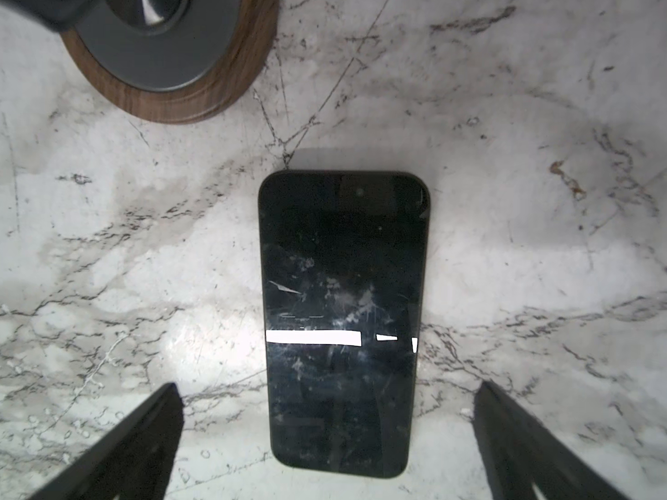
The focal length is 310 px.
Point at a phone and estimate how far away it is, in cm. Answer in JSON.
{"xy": [343, 224], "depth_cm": 12.7}
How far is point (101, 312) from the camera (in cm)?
16.1
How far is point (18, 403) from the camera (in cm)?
18.3
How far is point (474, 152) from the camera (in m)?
0.124
